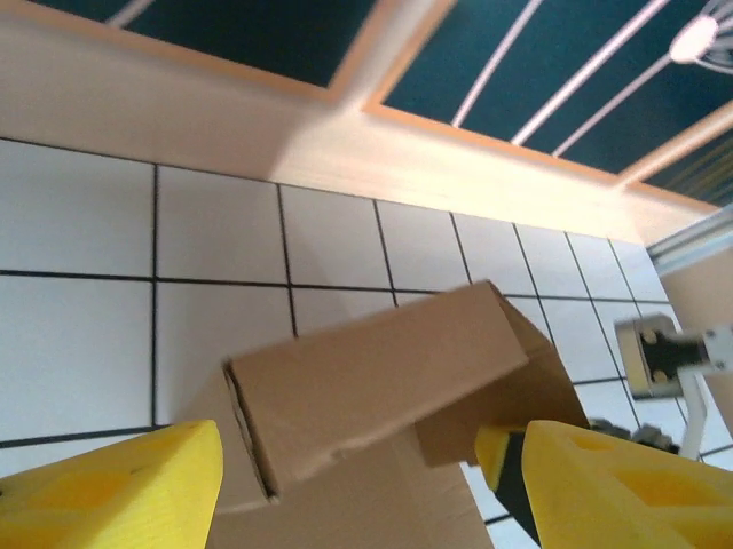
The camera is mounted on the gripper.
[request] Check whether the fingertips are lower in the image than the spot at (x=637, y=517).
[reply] no
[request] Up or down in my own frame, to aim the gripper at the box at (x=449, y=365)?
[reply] down
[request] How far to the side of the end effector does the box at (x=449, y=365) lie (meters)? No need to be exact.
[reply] 0.04 right
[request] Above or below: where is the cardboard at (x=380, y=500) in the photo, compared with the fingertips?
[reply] below
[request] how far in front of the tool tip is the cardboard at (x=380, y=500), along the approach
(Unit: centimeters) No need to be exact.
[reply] 15
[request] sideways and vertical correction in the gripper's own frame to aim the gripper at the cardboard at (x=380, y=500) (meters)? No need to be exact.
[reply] 0.01 right, 0.22 down
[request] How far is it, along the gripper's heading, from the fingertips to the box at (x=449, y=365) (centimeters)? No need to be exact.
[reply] 10
